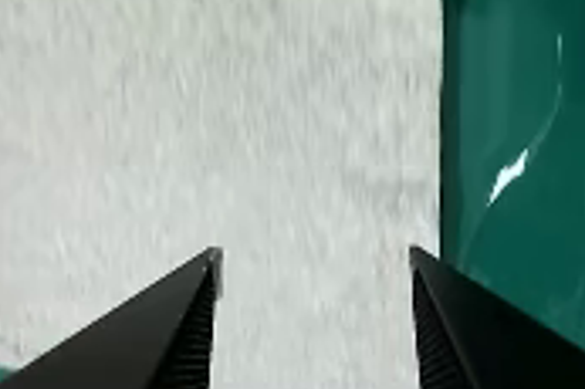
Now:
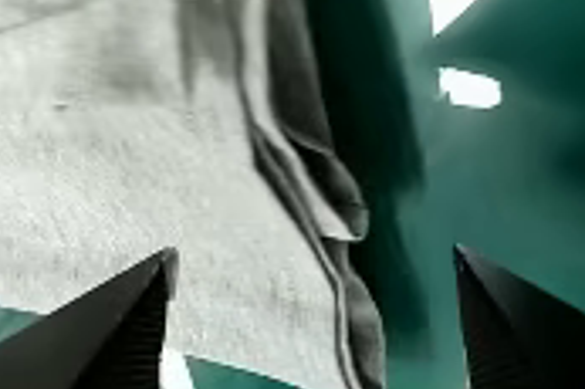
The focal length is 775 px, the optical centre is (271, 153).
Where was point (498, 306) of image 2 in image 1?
on the gripper
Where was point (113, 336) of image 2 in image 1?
on the gripper
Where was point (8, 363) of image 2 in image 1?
on the gripper
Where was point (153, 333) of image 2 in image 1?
on the gripper
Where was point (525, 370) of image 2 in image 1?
on the gripper
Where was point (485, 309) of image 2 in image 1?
on the gripper
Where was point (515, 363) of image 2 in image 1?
on the gripper
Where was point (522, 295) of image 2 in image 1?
on the gripper
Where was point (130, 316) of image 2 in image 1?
on the gripper
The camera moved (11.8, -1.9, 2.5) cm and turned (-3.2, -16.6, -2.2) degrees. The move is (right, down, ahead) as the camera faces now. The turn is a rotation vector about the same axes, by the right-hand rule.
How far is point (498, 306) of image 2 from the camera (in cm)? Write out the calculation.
Match in image 1: it moves with the camera, so can't triangulate
Depth by eye ~ 13.5 cm
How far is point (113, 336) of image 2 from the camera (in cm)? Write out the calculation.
Match in image 1: it moves with the camera, so can't triangulate
Depth by eye ~ 12.9 cm
